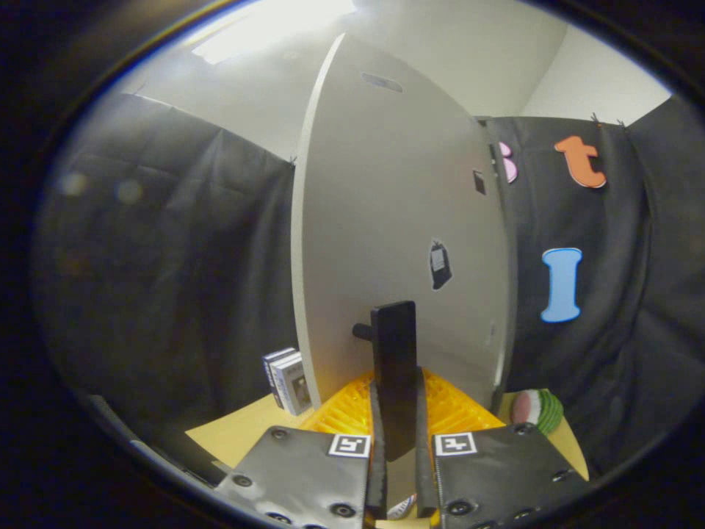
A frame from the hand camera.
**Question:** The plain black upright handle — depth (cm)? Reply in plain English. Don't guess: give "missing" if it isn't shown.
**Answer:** 11.5cm.

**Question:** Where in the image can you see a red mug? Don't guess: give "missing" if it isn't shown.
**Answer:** missing

